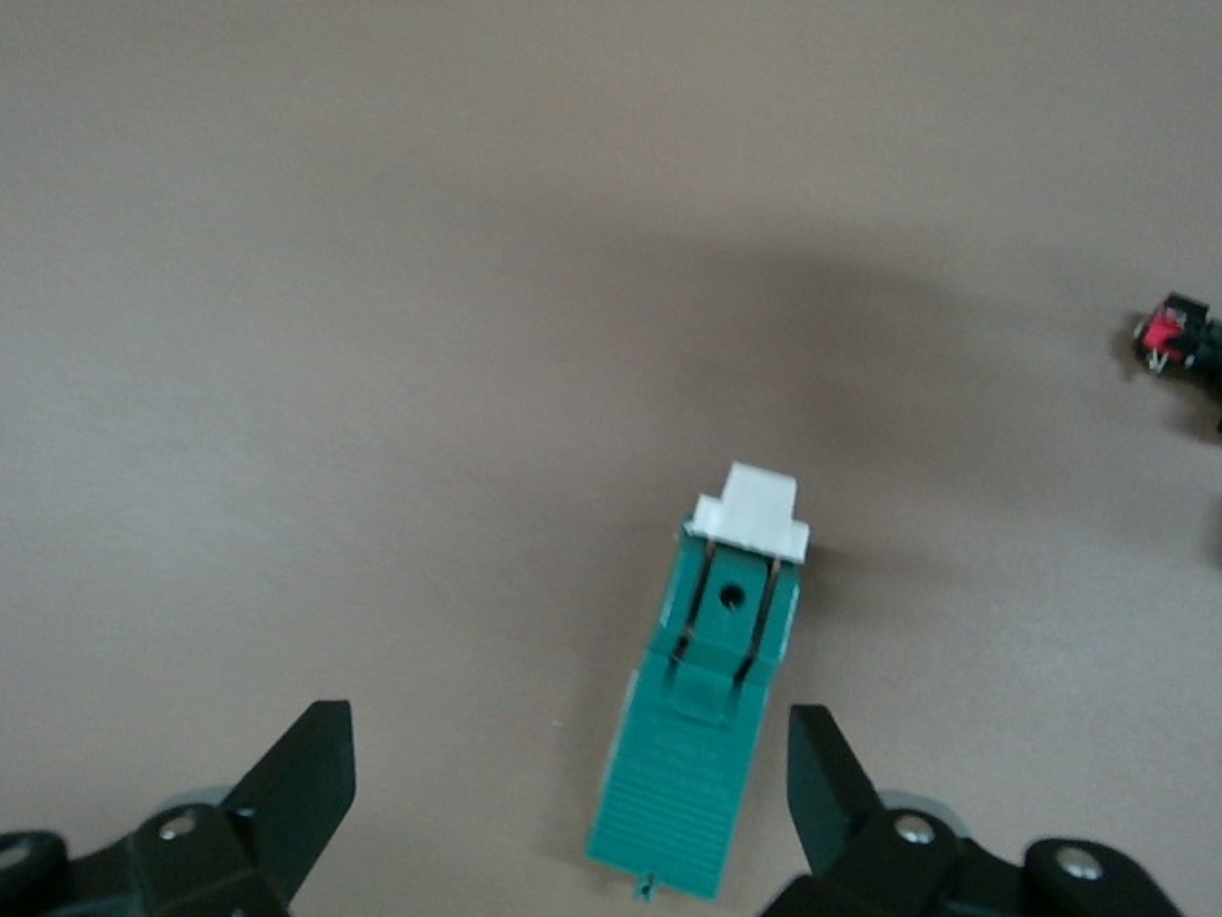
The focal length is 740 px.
In reality, the switch is 4.3 cm wide.
Judging from the image, the switch is about 13.4 cm long.
